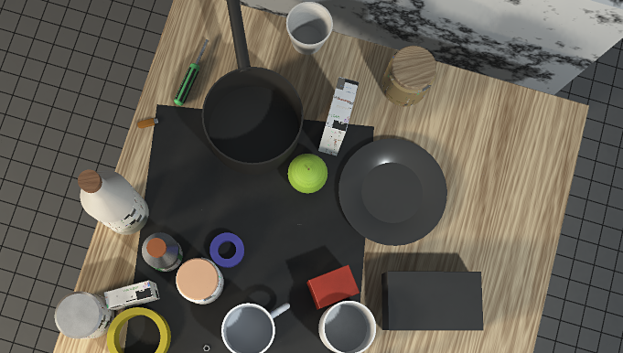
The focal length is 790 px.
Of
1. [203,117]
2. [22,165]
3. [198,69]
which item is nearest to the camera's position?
[203,117]

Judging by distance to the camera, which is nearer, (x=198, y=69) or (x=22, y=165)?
(x=198, y=69)

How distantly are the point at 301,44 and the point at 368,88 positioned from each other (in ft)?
0.51

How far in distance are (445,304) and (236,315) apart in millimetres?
353

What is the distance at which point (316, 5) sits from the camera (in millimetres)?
1392

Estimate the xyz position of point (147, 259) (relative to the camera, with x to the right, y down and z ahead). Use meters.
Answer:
(-0.262, 0.132, 1.262)

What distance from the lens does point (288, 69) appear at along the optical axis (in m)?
1.44

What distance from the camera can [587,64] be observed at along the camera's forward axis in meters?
1.57

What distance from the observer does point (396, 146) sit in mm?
1414

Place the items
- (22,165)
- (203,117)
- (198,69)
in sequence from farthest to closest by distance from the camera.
1. (22,165)
2. (198,69)
3. (203,117)

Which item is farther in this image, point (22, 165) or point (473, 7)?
point (22, 165)

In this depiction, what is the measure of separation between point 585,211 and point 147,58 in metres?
1.33

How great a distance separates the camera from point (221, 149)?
140.4 cm

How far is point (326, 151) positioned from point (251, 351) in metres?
0.37

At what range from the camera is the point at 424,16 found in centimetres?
156.2

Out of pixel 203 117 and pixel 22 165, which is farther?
pixel 22 165

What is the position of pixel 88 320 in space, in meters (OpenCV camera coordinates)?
(-0.349, 0.225, 1.231)

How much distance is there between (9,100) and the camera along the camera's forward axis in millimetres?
2236

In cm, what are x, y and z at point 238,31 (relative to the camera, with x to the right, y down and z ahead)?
(-12.4, -24.5, 134.1)

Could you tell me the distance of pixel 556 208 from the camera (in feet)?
4.66

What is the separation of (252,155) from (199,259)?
23.9cm

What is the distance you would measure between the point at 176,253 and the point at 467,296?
0.48m

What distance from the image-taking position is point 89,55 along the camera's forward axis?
7.464ft
